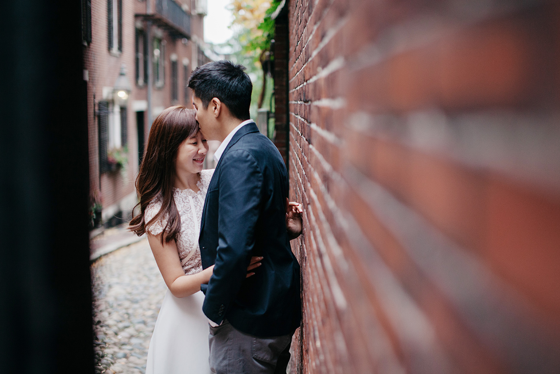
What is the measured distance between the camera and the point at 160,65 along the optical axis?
22.0 m

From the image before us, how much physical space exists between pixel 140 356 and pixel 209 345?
11.0 ft

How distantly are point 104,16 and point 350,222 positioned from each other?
51.8 ft

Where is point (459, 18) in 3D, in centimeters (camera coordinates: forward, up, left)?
(39, 14, -15)

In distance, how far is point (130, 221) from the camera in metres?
2.92

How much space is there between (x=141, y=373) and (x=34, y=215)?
4.40m

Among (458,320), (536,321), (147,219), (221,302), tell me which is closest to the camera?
(536,321)

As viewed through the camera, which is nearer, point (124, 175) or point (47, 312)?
point (47, 312)

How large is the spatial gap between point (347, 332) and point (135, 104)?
1791 centimetres

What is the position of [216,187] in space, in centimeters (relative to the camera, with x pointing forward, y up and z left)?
(232, 0, 32)

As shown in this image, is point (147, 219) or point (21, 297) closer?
point (21, 297)

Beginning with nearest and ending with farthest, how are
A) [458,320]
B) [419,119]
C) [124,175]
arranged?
1. [458,320]
2. [419,119]
3. [124,175]

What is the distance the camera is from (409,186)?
0.55 metres

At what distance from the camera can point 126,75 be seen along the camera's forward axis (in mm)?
16234

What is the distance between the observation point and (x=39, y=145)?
51.9 inches

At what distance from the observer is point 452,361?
408 millimetres

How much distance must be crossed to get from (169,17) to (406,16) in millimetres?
22132

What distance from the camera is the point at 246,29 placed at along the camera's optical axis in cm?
1092

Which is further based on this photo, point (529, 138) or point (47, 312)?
point (47, 312)

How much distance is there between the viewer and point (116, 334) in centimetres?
611

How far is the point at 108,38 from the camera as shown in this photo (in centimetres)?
1475

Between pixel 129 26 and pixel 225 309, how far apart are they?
17198mm

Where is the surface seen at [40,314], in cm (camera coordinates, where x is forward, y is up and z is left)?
(139, -39, 73)
